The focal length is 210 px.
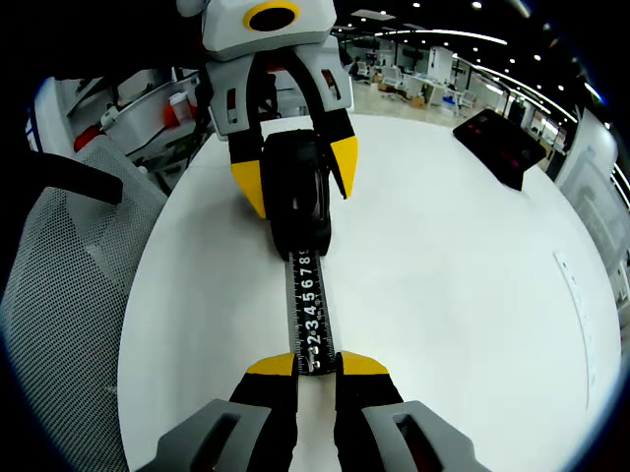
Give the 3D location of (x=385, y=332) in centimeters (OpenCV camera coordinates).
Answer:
(4.8, 5.9, 13.4)

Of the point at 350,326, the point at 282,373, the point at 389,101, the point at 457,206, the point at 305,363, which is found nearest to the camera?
the point at 282,373

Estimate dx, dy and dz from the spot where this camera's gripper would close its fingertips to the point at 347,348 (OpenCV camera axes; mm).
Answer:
(17, 5, 4)

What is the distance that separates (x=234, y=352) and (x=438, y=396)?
5.85 inches

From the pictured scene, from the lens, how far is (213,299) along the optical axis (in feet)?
0.501

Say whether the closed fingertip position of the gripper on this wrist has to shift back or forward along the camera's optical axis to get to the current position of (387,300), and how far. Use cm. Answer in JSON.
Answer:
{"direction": "forward", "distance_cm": 2.4}

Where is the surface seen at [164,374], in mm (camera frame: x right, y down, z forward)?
(-121, 98, 110)

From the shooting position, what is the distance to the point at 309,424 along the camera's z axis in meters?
0.097

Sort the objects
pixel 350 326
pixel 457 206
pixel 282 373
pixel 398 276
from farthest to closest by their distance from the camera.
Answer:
pixel 457 206 → pixel 398 276 → pixel 350 326 → pixel 282 373

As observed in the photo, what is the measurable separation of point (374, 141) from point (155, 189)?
370 millimetres

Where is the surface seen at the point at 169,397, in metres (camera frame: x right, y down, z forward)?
(-0.113, 0.114, 0.099)

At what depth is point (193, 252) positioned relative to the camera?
0.183 m

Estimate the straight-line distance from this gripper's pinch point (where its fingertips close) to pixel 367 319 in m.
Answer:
0.038

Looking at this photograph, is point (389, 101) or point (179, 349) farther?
point (389, 101)

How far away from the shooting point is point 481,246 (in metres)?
0.176

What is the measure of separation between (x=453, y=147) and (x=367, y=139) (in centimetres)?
19.3

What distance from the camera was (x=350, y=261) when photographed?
172mm

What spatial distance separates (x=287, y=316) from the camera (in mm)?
145

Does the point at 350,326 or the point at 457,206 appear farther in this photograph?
the point at 457,206

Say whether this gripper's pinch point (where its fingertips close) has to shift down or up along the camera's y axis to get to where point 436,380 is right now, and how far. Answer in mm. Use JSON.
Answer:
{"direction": "down", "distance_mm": 30}

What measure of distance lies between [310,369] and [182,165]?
1.459 m

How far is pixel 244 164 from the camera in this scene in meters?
0.134

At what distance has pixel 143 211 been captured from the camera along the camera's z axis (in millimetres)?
213

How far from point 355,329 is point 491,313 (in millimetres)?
129

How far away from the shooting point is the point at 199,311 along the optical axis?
0.146 metres

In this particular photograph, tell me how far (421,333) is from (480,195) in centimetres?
23.8

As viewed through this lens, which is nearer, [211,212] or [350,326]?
[350,326]
